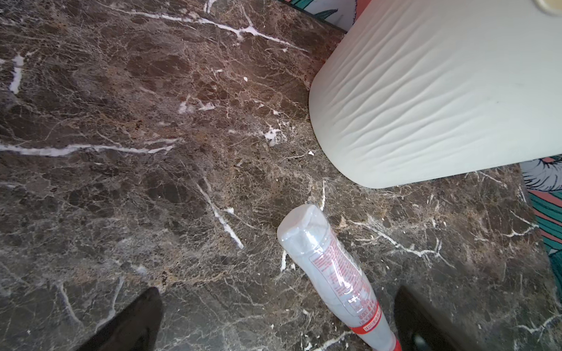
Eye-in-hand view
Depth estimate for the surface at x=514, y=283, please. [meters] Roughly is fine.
0.48 m
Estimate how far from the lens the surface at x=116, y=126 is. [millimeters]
241 mm
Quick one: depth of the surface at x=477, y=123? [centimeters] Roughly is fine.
20 cm
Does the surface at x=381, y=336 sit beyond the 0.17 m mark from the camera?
Yes
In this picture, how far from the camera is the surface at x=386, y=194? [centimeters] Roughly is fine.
39 cm
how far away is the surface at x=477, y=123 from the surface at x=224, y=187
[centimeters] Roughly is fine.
25 cm
